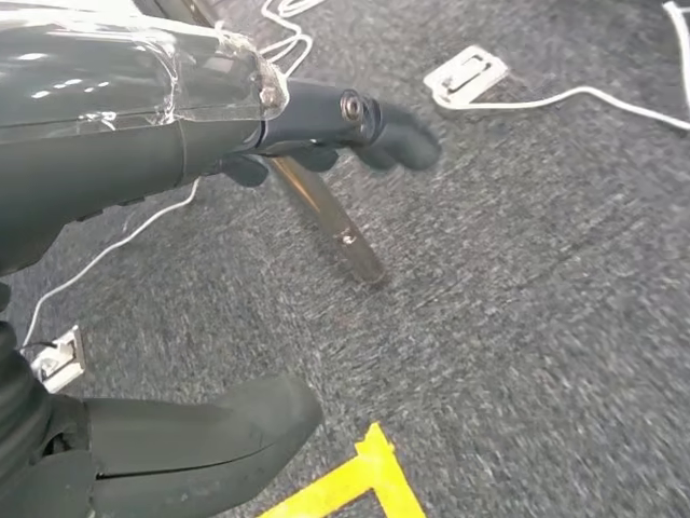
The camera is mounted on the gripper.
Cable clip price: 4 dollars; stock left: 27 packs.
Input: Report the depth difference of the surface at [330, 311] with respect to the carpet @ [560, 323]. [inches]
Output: 2.9in
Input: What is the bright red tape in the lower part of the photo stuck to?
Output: The tape is yellow, not red, and it is stuck to the carpet.
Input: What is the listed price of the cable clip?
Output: 4 dollars
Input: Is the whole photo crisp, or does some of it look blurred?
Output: Some of it looks blurred, including the fingertips of the dark robotic hand.
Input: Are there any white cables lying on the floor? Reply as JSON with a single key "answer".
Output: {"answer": "yes"}
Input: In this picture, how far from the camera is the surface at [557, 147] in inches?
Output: 21.3in
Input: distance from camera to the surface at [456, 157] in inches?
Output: 22.6in
